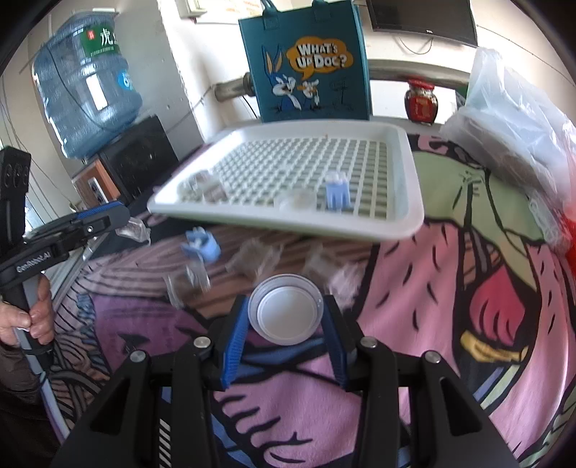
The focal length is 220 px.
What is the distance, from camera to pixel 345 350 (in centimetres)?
6.9

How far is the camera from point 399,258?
16.4 centimetres

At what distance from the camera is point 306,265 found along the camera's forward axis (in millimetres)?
156

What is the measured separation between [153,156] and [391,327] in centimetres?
60.4

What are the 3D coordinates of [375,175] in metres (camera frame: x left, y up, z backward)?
(-0.103, 0.077, -0.231)

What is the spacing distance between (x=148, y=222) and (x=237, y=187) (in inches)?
6.06

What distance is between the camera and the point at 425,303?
132 millimetres

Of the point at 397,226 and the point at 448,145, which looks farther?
the point at 448,145

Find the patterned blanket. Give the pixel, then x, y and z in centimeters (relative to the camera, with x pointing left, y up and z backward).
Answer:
(450,288), at (-12.7, -3.5, -13.3)

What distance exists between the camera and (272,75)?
1.284 feet

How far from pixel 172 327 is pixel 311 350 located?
0.117 metres

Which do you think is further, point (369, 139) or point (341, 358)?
point (369, 139)

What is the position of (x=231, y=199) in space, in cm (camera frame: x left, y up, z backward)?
(6.4, 5.1, -25.2)

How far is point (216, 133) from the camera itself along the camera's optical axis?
57.1 cm

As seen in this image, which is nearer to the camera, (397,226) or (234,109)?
(397,226)

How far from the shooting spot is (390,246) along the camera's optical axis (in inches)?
6.87

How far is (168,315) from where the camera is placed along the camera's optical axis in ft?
0.556

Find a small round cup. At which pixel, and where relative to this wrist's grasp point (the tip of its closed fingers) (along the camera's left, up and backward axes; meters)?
(284, 309), offset (0.002, 0.000, 0.011)

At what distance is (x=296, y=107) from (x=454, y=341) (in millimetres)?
505
